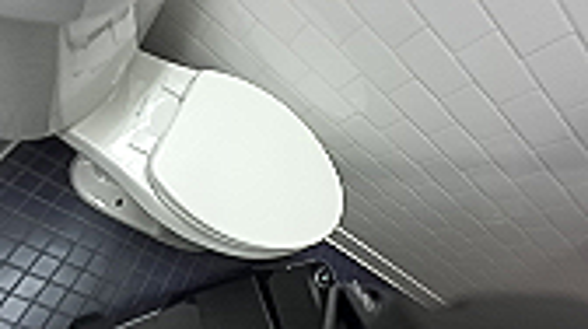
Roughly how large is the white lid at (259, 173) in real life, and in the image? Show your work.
Physical span ≈ 41.4 cm
Endpoints: (174, 125), (338, 219)
Span in pixels = √((338 − 174)² + (219 − 125)²) = 189 px
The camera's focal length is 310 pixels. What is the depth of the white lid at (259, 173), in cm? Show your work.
Distance from the camera = focal length × physical span / span in pixels = 310 × 41.4 / 189 = 67.9 cm
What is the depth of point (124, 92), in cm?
58.2
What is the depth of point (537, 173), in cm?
72.6
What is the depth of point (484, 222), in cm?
92.4
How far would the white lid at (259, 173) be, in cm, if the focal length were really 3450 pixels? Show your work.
Distance from the camera = focal length × physical span / span in pixels = 3450 × 41.4 / 189 = 755.7 cm
